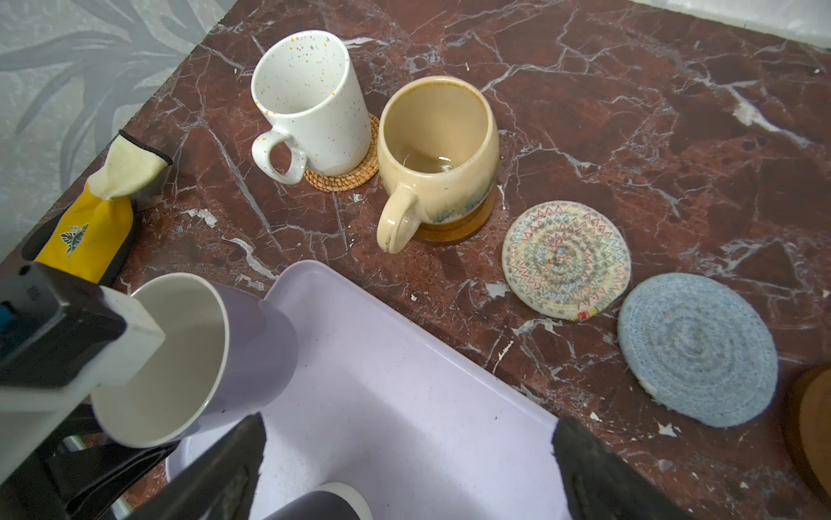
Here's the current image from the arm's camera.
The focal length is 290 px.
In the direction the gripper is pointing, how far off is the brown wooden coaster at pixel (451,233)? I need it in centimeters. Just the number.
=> 20.2
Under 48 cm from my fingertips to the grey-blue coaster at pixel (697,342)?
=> yes
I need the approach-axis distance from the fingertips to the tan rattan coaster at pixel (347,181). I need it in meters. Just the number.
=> 0.266
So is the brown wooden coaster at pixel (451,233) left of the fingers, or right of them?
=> right
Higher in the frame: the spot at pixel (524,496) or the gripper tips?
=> the gripper tips
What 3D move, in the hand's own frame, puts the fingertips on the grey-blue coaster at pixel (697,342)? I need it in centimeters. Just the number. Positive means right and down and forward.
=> [22.9, 6.7, 11.9]
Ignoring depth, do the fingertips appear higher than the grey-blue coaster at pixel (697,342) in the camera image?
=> no
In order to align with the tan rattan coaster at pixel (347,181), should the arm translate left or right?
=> left
